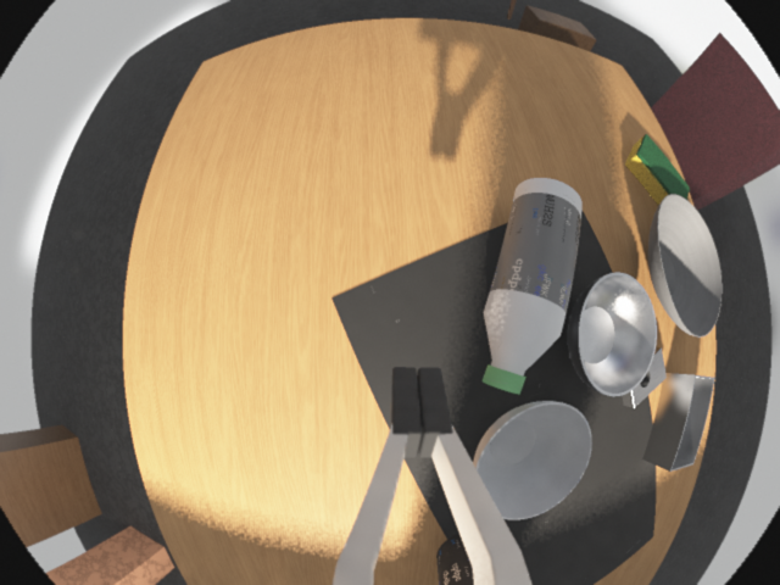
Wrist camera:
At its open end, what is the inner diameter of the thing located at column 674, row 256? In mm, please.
156
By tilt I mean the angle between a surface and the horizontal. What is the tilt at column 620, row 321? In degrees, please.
39
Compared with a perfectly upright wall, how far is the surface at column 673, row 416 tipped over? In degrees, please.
0
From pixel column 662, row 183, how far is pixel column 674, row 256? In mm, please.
93
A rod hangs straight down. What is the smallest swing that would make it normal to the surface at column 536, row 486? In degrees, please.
63
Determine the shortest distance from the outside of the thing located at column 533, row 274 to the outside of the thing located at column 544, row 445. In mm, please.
9
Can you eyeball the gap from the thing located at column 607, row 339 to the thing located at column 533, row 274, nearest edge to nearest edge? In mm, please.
12
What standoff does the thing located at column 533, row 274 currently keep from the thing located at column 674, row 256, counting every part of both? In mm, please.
93
